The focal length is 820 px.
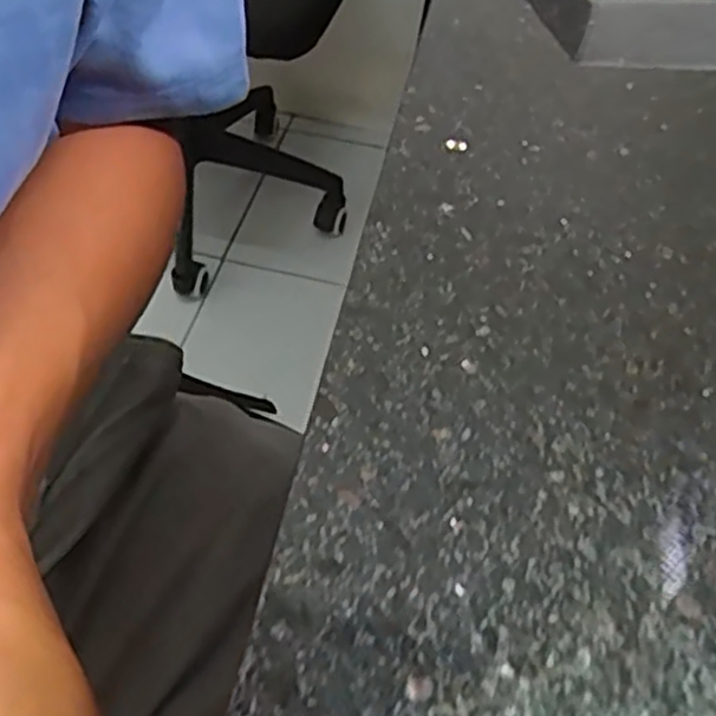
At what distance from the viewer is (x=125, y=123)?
0.323 metres

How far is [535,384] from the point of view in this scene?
0.136 meters

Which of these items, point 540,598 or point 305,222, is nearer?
point 540,598

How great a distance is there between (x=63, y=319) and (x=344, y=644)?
167 millimetres

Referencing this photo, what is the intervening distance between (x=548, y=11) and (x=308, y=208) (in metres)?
1.111

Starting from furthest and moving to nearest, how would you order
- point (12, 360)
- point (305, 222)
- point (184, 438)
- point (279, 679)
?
point (305, 222) > point (184, 438) > point (12, 360) > point (279, 679)

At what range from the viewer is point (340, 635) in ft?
0.342

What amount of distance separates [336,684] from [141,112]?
0.274 m

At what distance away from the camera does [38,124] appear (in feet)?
0.863

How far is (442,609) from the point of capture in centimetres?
10.8

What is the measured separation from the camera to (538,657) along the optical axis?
0.345 feet

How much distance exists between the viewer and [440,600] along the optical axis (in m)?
0.109

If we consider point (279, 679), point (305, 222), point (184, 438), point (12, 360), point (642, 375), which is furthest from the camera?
point (305, 222)

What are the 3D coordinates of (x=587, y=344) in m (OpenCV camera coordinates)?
(0.039, -0.003, 0.144)

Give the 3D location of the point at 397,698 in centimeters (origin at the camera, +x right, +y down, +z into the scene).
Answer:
(0.4, 4.0, 10.0)

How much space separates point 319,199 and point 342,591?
1284 millimetres

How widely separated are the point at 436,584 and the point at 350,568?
1.1 cm

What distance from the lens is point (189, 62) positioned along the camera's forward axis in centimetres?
31.2

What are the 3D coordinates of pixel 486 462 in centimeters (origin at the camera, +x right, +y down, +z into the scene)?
(1.9, 1.5, 12.3)

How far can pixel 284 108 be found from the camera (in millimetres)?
1632

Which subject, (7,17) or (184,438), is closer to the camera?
(7,17)

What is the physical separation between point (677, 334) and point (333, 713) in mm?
89

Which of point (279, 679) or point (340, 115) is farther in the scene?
point (340, 115)
